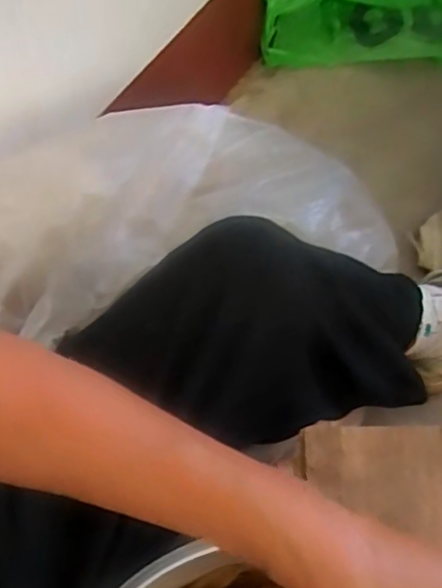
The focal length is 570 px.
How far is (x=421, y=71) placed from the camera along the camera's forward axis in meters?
0.98

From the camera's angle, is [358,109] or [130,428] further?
[358,109]

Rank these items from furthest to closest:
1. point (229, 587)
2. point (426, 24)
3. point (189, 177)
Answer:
point (426, 24), point (189, 177), point (229, 587)

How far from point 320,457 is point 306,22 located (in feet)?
2.94

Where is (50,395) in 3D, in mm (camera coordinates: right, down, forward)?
(-83, 50, 265)

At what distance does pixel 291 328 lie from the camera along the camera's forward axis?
0.41m

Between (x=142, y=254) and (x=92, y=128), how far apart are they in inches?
4.46

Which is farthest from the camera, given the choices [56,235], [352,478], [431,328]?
[431,328]

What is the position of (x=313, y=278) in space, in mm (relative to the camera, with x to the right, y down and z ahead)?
(66, -8, 431)

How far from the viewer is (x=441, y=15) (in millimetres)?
1014

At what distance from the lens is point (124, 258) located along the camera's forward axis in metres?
0.46

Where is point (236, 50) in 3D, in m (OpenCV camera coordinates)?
(0.018, -0.364, 0.928)

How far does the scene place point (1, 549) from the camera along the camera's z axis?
13.44 inches

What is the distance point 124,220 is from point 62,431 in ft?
0.76

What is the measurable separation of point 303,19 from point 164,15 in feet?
1.36

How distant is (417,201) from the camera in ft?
2.93

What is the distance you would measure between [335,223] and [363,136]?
41.4cm

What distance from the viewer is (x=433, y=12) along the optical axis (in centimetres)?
101.6

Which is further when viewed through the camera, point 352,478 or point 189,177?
point 189,177

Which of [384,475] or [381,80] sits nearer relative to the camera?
[384,475]

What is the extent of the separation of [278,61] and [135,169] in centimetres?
60.9

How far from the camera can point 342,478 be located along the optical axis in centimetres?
35.2

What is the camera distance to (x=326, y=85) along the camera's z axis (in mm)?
979
